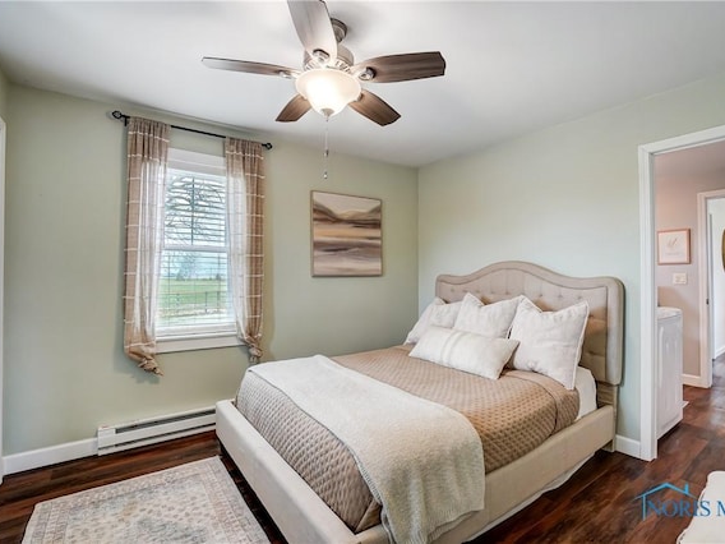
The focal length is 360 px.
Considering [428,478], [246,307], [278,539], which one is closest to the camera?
[428,478]

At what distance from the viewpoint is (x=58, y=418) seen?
2.49 m

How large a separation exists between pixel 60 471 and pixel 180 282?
1.41m

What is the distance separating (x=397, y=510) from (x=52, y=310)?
8.43ft

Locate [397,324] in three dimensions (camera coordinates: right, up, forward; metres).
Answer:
(0.41, -0.61, 4.15)

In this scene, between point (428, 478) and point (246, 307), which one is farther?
point (246, 307)

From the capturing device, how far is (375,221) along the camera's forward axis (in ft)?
13.0

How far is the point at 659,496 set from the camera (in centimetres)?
203

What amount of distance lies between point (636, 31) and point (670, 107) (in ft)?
2.94

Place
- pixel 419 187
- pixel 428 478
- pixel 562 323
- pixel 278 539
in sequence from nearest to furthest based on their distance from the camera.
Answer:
pixel 428 478
pixel 278 539
pixel 562 323
pixel 419 187

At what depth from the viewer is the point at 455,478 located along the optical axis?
1481mm

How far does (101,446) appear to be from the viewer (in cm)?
255

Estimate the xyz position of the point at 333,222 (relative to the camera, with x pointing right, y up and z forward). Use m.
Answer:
(-0.29, 0.50, 3.67)

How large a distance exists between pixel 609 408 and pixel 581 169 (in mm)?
1790

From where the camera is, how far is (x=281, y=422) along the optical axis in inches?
74.4

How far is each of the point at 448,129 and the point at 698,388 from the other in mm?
3877

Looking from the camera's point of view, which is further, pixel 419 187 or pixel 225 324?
pixel 419 187

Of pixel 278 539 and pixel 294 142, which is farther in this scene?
pixel 294 142

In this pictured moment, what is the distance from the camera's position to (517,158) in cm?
324

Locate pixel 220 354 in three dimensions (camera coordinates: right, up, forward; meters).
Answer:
(-1.19, -0.69, 3.06)

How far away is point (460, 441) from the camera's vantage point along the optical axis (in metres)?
1.54

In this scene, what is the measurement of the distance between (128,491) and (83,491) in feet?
0.88

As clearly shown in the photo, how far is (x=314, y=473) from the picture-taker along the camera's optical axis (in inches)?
60.9
